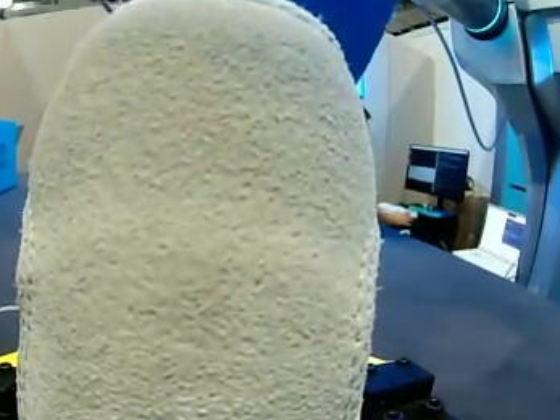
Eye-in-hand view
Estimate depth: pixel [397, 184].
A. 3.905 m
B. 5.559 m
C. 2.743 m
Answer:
C
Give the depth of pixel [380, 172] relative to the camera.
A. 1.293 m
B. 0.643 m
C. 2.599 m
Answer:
C
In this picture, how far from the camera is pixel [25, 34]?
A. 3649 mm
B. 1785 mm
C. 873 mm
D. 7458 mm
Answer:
B
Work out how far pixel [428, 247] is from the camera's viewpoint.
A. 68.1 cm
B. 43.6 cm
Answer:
B
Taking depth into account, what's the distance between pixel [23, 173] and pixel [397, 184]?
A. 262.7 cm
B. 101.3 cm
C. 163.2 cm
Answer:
A
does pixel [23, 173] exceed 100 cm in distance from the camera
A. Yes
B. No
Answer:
B
